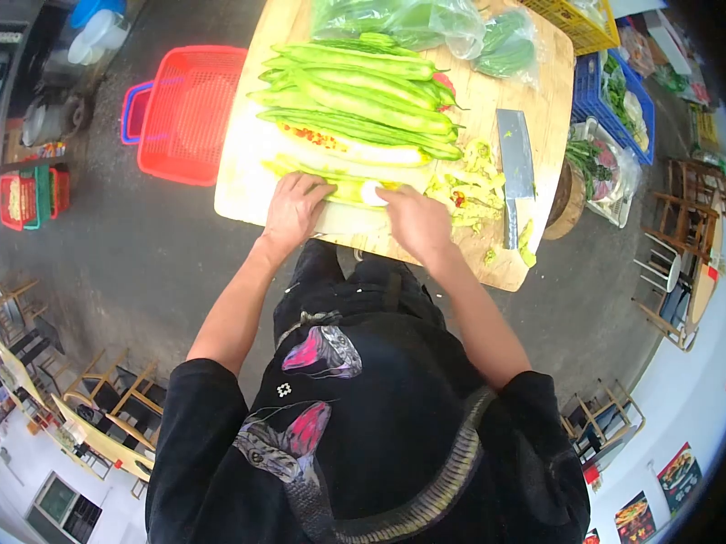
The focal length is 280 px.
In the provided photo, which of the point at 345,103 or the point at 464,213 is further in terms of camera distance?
the point at 464,213

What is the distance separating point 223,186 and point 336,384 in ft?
1.533

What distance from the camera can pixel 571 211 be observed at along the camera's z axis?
922 mm

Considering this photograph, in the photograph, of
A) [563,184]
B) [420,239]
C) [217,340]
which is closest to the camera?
[217,340]

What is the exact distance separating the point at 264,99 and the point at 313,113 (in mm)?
98

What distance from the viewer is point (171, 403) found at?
23.4 centimetres

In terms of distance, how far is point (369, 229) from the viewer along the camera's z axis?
58.5 cm

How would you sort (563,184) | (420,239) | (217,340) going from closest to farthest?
(217,340)
(420,239)
(563,184)

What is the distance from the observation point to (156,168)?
643mm

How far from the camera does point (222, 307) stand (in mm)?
349

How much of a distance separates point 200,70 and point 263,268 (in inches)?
30.97

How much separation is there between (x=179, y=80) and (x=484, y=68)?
90.3 cm

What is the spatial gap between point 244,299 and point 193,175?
1.919ft

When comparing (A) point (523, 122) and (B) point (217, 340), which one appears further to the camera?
(A) point (523, 122)

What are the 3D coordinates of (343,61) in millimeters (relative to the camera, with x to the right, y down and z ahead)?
(-20, -364, 381)

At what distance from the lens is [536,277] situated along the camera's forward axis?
5.071ft

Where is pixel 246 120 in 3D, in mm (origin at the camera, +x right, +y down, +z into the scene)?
(-232, -317, 478)

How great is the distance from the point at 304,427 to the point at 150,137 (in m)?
0.952

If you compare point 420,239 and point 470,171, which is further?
point 470,171

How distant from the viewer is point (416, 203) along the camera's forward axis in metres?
0.391

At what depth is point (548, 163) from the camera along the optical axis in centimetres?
53.4

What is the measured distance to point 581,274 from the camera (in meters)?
1.611

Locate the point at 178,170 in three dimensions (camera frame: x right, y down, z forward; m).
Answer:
(-0.565, -0.321, 0.686)
